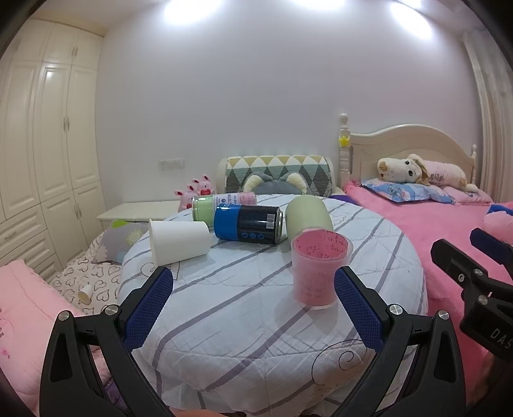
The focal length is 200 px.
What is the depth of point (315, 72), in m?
1.081
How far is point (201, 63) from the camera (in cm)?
114.6
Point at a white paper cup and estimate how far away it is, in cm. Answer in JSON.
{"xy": [173, 241], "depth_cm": 25.2}
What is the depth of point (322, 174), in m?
1.149
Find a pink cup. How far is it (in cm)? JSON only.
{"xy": [319, 251], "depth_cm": 22.4}
